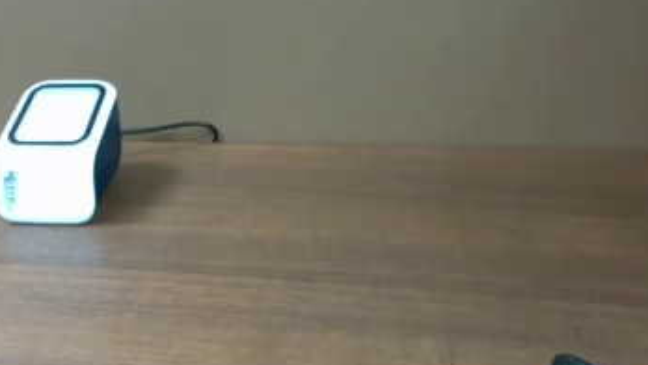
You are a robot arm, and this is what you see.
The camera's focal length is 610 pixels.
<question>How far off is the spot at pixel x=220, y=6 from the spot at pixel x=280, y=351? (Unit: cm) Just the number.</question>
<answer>35.0</answer>
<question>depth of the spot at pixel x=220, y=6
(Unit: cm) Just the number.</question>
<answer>57.4</answer>
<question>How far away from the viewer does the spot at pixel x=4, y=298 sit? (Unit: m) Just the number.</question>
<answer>0.398</answer>
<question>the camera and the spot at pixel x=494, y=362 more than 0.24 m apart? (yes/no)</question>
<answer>yes</answer>
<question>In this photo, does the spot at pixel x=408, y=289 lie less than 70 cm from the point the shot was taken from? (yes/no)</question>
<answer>yes</answer>
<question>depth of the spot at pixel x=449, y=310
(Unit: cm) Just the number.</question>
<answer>40.8</answer>
